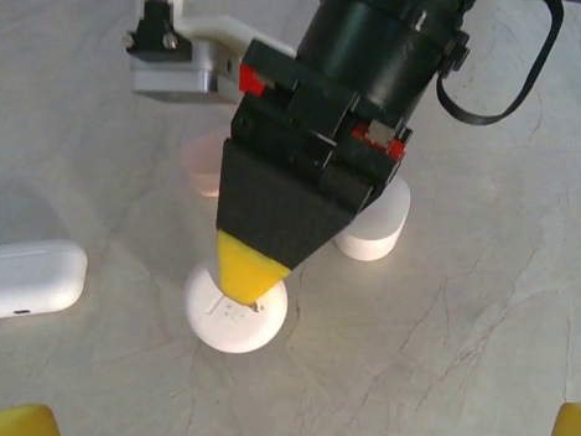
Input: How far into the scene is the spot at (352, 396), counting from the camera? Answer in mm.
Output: 235 mm.
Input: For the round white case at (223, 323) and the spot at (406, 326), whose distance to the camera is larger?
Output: The spot at (406, 326).
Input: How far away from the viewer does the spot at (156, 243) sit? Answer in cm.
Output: 30.3 cm.
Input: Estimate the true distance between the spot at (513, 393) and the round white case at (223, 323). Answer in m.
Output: 0.148 m.
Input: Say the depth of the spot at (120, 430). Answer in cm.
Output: 22.6 cm.
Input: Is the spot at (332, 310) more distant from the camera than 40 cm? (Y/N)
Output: N.
